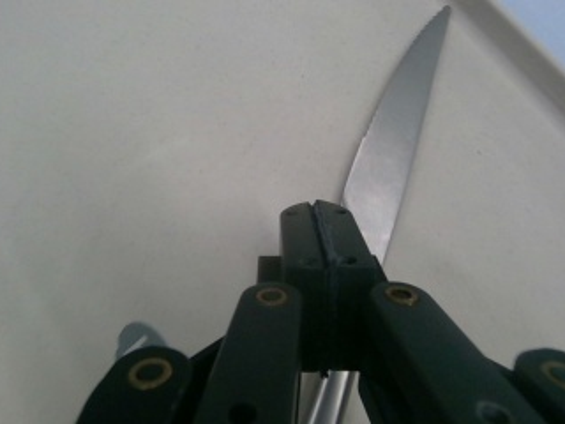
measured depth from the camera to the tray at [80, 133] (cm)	15.7
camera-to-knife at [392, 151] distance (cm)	14.9
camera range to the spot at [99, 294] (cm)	14.0
